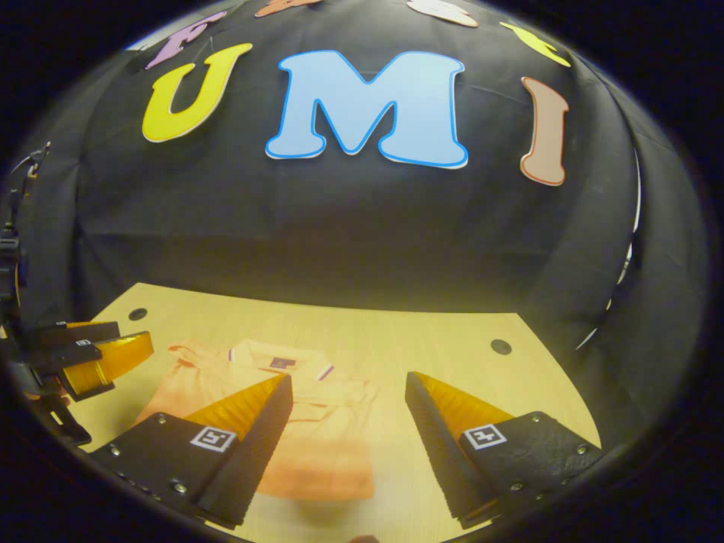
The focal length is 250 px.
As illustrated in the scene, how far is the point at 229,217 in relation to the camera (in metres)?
0.405

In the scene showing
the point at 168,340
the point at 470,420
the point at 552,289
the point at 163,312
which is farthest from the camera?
the point at 552,289

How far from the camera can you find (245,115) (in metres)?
0.316

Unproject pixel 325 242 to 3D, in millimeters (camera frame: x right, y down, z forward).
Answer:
(-67, -61, 438)

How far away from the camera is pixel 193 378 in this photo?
0.269 meters

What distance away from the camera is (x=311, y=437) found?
218mm

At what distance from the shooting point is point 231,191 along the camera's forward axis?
15.04 inches

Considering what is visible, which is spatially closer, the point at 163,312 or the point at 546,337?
the point at 163,312

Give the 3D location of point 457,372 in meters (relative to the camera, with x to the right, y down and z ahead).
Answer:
(0.168, 0.197, 0.362)

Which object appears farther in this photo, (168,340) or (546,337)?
(546,337)

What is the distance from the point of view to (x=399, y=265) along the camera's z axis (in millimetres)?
472

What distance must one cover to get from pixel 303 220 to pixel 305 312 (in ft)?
0.711

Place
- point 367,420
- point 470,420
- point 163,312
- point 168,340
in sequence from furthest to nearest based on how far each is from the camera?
point 163,312 → point 168,340 → point 367,420 → point 470,420

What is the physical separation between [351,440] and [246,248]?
417 millimetres

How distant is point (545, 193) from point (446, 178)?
24.4 centimetres

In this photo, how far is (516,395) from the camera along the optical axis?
0.969ft

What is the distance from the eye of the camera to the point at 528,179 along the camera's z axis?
14.32 inches

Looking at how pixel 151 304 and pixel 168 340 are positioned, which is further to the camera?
pixel 151 304

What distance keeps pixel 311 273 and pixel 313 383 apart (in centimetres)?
24.4

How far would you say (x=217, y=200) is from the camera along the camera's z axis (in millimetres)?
388

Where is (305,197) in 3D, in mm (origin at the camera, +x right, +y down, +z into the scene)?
(-98, -146, 395)

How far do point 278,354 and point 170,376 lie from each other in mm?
199

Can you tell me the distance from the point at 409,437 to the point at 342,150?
1.642 ft
